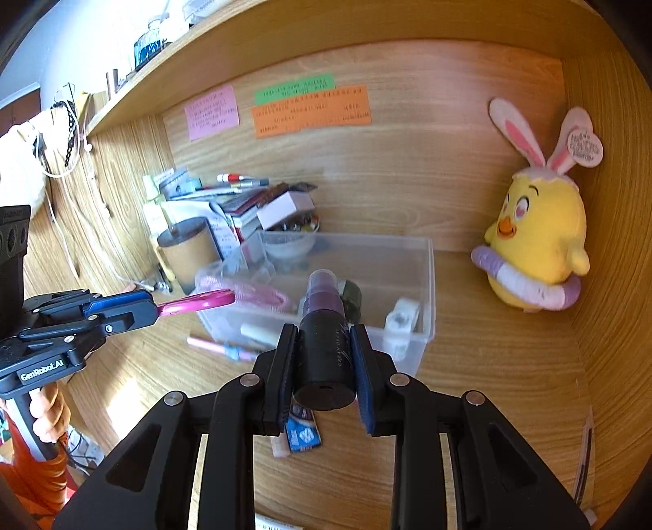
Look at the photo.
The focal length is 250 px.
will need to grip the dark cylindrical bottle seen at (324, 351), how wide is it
About 0.9 in, judging by the image.
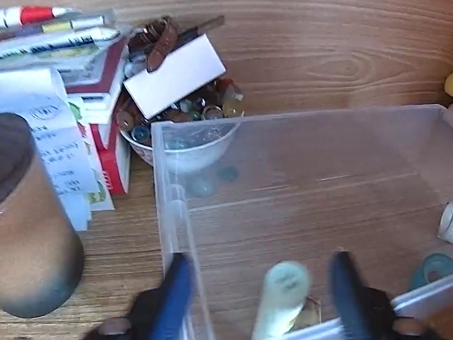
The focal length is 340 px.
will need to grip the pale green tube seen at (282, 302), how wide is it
About 0.6 in, judging by the image.
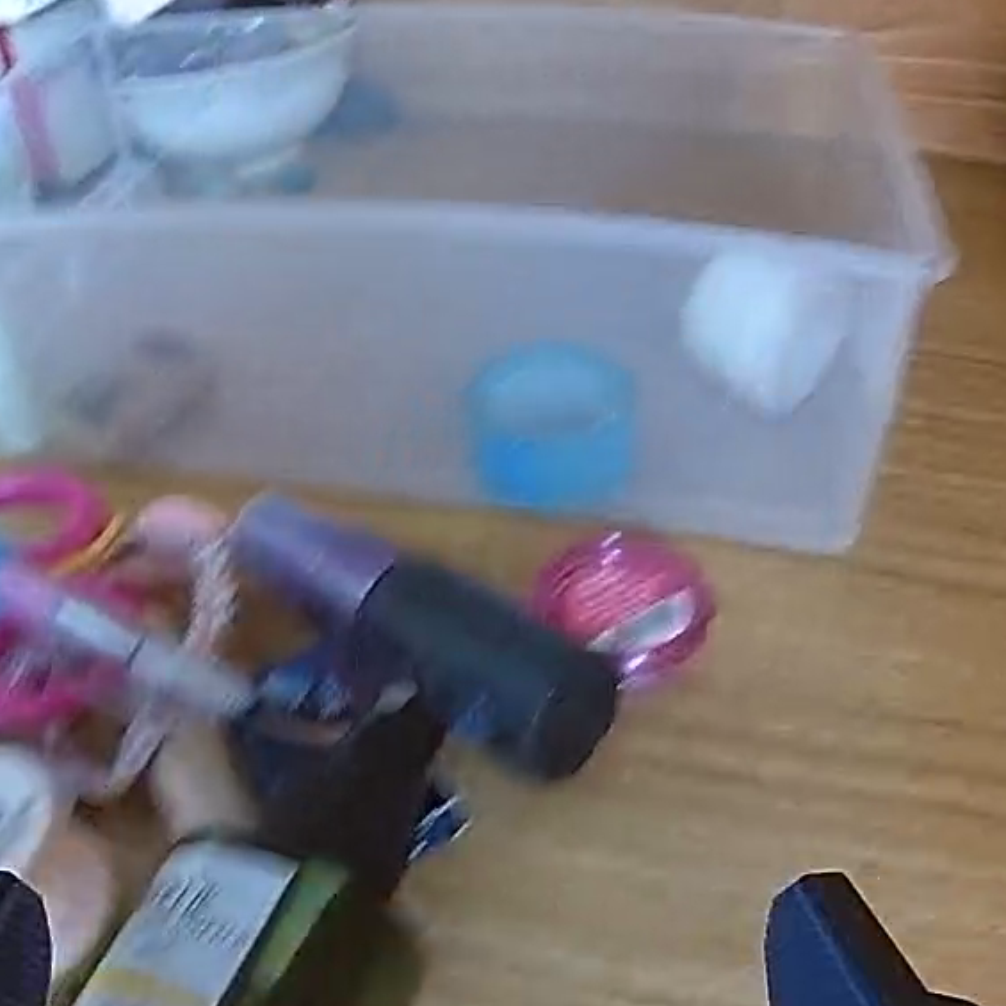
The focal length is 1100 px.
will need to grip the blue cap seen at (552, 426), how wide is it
About 1.4 in, judging by the image.
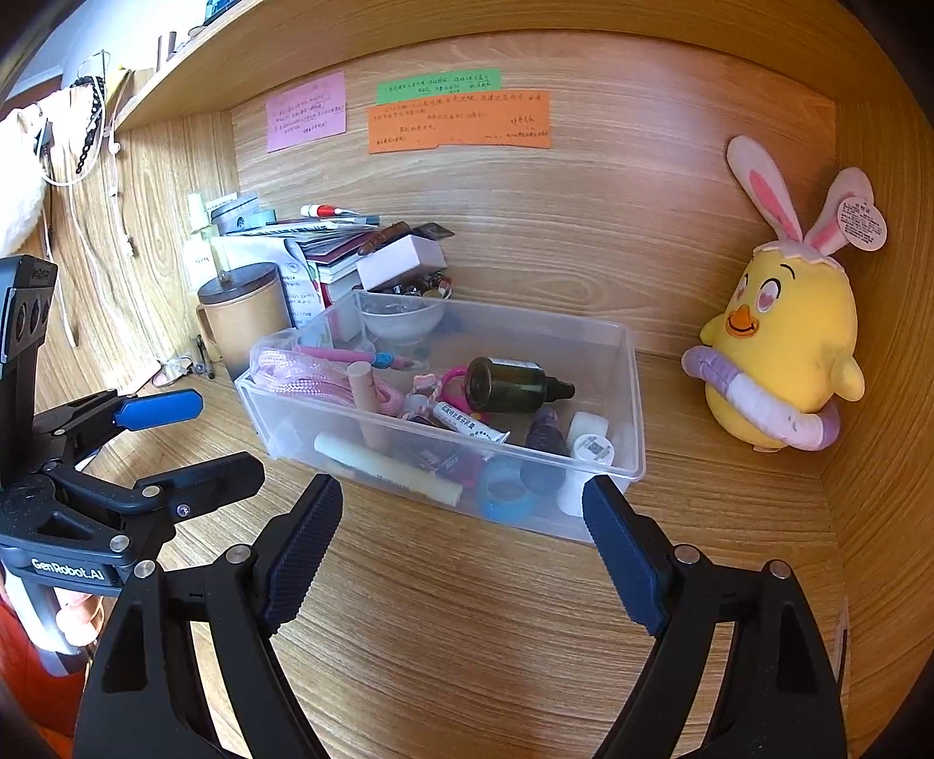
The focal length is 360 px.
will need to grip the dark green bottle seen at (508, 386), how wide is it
About 1.6 in, judging by the image.
